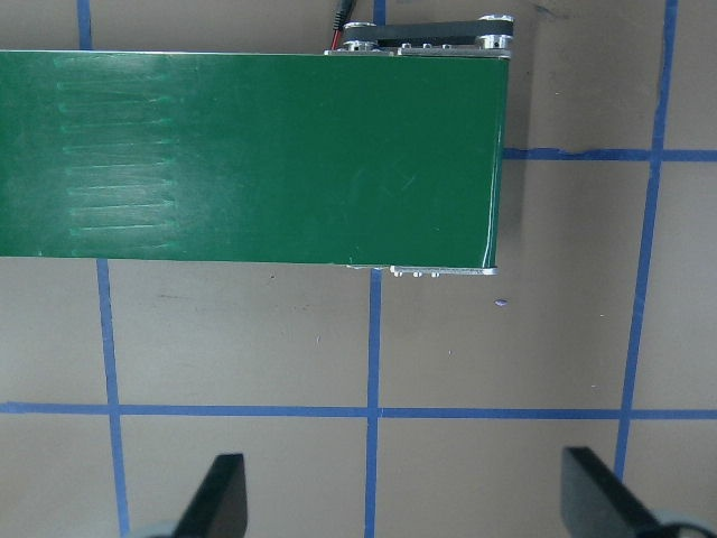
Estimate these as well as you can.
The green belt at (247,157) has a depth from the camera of 14.8 inches.
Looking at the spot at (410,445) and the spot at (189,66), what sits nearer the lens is the spot at (189,66).
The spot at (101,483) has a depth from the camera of 20.0 inches.
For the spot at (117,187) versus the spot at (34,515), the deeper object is the spot at (34,515).
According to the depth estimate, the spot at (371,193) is 14.9 inches from the camera.
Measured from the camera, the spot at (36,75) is 14.4 inches away.
